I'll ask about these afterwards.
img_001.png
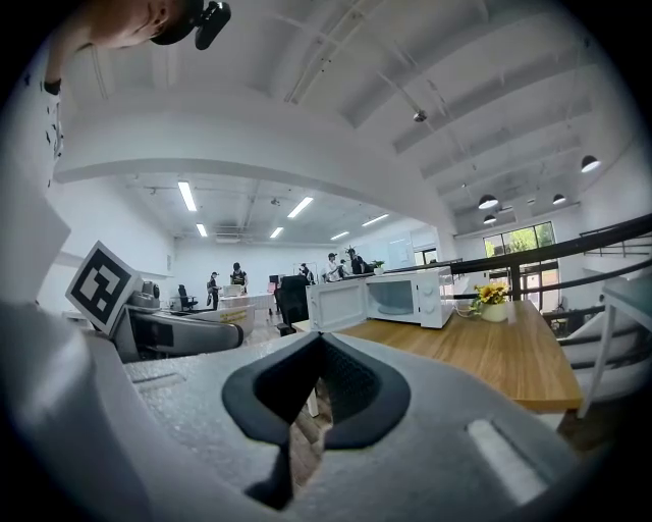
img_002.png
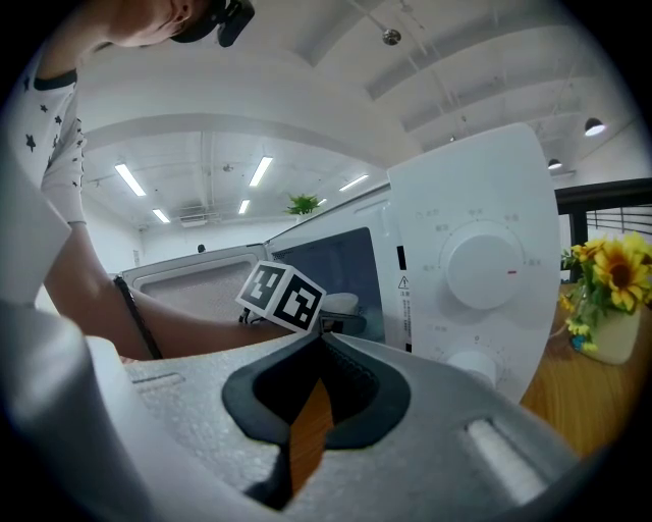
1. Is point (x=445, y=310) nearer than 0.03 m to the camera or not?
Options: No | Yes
No
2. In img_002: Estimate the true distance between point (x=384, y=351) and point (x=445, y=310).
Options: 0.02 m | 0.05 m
0.05 m
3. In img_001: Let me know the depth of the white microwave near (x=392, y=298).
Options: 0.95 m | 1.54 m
0.95 m
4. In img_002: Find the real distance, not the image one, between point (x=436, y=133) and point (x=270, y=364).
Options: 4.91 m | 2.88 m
4.91 m
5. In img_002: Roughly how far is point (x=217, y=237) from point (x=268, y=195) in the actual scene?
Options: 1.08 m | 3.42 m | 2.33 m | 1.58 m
2.33 m
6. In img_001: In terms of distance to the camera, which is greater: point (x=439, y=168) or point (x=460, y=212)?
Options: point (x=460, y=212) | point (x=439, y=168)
point (x=460, y=212)
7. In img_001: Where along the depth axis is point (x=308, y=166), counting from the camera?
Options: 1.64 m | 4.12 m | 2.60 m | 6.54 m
1.64 m
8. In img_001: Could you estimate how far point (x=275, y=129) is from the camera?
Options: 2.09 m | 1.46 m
1.46 m
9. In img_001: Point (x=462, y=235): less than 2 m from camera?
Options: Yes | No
No
